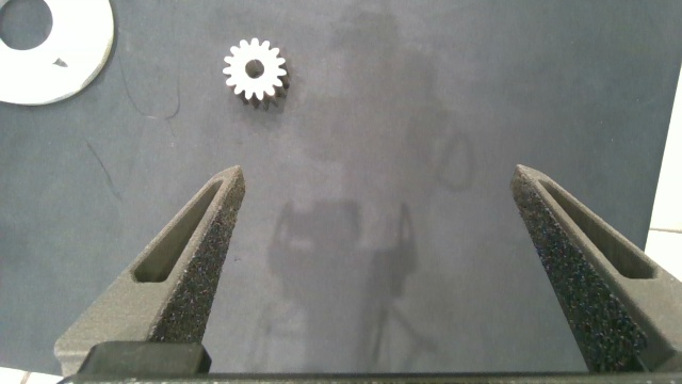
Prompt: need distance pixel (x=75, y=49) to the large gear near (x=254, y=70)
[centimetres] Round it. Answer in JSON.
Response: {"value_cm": 15}

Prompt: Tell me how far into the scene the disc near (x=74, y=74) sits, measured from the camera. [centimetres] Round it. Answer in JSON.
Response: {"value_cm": 29}

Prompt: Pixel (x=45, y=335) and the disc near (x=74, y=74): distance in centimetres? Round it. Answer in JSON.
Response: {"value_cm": 22}

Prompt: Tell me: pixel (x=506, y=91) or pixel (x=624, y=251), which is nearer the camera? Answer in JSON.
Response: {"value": "pixel (x=624, y=251)"}

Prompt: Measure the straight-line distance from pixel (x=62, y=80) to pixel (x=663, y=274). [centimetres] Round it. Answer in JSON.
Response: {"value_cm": 39}

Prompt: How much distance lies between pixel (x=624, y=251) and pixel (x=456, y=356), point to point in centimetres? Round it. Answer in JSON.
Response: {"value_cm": 27}

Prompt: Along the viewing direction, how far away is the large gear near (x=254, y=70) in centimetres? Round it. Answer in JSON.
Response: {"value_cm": 29}

